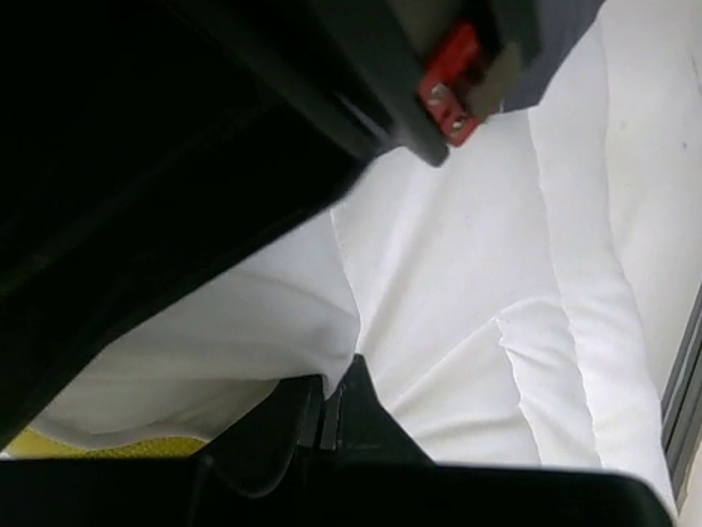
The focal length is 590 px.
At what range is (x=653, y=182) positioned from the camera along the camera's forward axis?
41.7 cm

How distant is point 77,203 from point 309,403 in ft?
0.174

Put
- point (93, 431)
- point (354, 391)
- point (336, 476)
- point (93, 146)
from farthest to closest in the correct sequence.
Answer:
point (93, 431), point (354, 391), point (93, 146), point (336, 476)

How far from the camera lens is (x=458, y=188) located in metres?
0.218

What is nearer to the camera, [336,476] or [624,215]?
[336,476]

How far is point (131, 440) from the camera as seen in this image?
0.460 feet

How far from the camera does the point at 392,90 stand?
0.207 ft

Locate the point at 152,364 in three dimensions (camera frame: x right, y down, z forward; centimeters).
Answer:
(-4.9, 2.5, 14.4)

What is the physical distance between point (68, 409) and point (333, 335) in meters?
0.066

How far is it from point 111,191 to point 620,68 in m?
0.420

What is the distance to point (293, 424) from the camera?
0.306 ft

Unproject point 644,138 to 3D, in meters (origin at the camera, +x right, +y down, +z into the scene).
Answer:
(0.206, -0.087, 0.415)

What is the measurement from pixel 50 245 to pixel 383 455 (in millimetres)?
50

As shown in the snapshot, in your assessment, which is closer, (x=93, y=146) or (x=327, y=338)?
(x=93, y=146)

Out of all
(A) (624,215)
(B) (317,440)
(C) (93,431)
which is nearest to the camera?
(B) (317,440)

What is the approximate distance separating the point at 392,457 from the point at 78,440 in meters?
0.093

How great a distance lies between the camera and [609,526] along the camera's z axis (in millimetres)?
31

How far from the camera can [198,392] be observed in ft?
0.477

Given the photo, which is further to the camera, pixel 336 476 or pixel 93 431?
pixel 93 431

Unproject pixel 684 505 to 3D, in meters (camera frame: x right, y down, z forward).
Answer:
(0.238, 0.172, 0.406)

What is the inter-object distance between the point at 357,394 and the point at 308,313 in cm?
3.8

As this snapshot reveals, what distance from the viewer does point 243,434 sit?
0.089 metres

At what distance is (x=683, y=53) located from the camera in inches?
17.14
